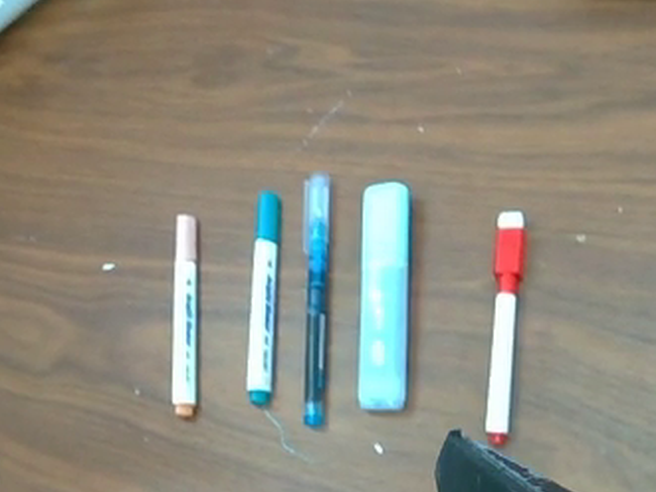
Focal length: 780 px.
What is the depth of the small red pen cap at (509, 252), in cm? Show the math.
Actual span: about 3.9 cm
Edge pixels: (509, 211), (509, 290)
Span in pixels = 290 - 211 = 79 px
Distance from the camera = focal length * actual span / span in pixels = 780 * 3.9 / 79 = 38.5 cm
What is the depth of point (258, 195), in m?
0.459
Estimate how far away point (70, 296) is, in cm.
51.0
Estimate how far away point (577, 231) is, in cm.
37.1
